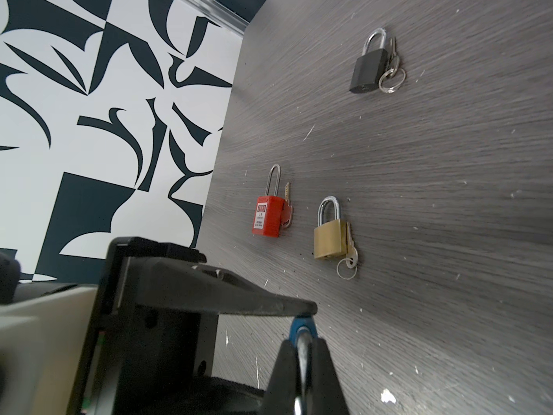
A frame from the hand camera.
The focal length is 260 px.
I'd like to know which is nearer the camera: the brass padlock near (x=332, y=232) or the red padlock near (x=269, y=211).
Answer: The brass padlock, by the look of it.
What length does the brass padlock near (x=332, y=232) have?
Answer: Best guess, 57 millimeters.
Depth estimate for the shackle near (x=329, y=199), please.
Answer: 244 millimeters or so.
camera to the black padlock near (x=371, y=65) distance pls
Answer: It's about 227 millimeters away.
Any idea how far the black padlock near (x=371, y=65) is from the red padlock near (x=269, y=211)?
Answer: Close to 178 millimeters.
